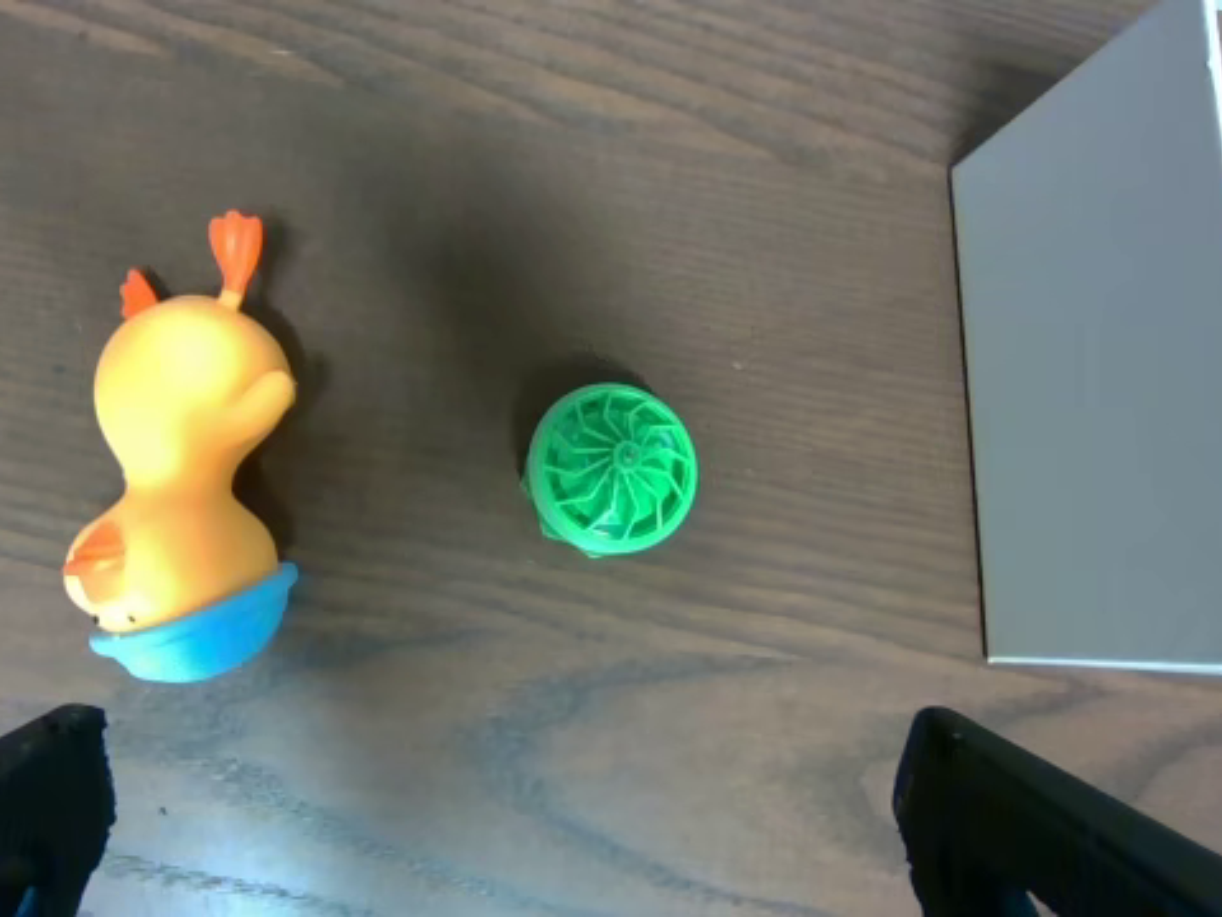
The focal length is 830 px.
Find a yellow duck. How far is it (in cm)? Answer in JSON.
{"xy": [194, 383], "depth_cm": 21.6}
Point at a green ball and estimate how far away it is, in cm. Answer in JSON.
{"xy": [614, 475], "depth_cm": 24.2}
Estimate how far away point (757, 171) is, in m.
0.305
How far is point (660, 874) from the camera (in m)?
0.249
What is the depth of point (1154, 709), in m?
0.284
